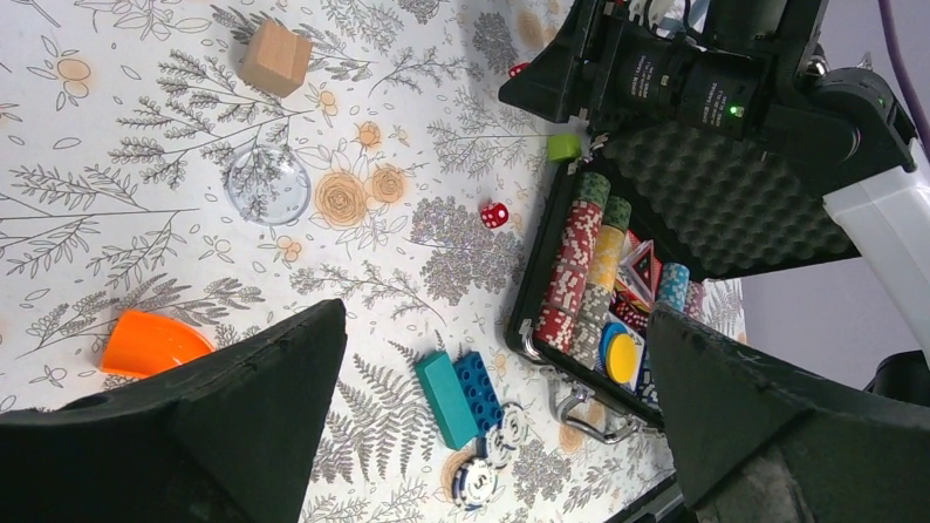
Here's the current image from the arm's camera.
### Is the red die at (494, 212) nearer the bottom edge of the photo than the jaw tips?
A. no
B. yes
A

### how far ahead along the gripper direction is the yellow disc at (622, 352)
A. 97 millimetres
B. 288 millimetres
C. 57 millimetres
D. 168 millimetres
D

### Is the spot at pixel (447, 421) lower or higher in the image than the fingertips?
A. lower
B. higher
A

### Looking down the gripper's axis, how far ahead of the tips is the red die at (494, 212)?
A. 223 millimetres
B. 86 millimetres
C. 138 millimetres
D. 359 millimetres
A

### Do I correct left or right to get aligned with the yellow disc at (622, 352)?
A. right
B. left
A

